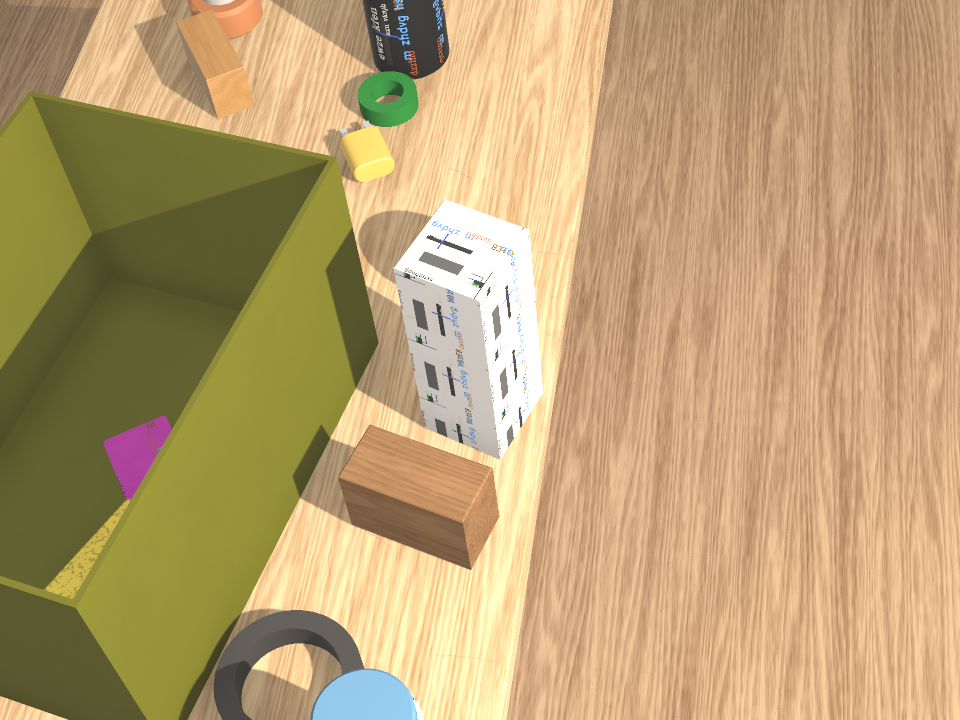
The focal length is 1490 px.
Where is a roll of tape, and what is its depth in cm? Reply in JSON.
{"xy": [392, 109], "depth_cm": 139.1}
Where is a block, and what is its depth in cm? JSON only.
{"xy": [420, 496], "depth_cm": 107.2}
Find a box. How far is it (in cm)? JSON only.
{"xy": [472, 326], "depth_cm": 104.1}
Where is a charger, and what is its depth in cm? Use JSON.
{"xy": [366, 153], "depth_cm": 135.4}
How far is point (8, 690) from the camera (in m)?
1.06
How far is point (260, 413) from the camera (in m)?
1.05
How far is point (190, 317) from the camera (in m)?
1.28
